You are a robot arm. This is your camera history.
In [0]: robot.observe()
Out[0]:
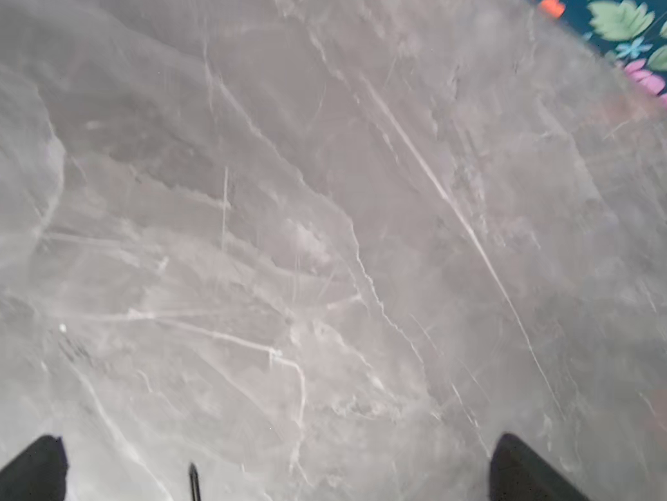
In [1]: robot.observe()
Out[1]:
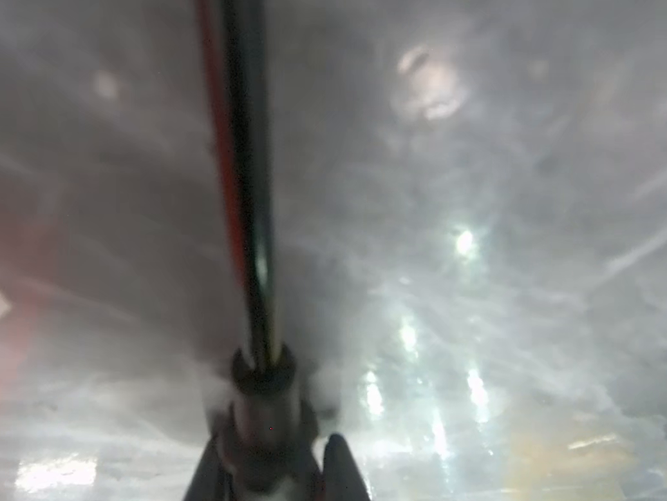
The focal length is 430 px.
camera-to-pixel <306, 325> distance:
2.5 inches
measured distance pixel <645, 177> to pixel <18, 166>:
2.6 inches
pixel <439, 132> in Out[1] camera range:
1.6 inches
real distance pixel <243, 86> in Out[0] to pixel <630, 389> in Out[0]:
18.7 inches
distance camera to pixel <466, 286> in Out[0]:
14.9 inches
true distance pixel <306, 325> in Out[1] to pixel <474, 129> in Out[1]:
1.4 inches
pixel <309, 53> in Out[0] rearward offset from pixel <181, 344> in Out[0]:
2.5 inches
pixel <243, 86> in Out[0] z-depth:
11.3 inches
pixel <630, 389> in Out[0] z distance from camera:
19.0 inches
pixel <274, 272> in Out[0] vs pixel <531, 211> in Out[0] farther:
Pixel <531, 211> in Out[0]
